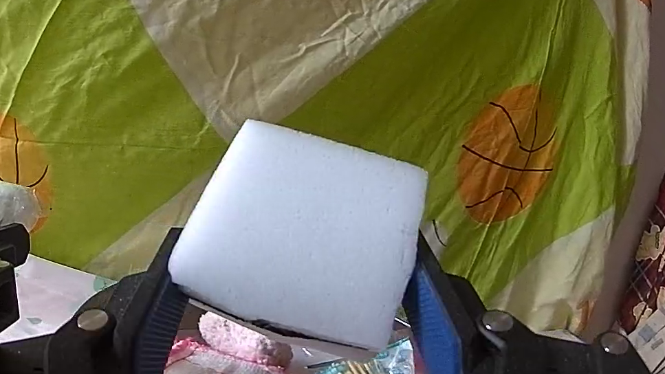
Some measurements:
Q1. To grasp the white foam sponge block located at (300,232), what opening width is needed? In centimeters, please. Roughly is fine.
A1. Approx. 6 cm

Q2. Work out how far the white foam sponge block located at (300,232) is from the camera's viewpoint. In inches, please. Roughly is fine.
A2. Approx. 4 in

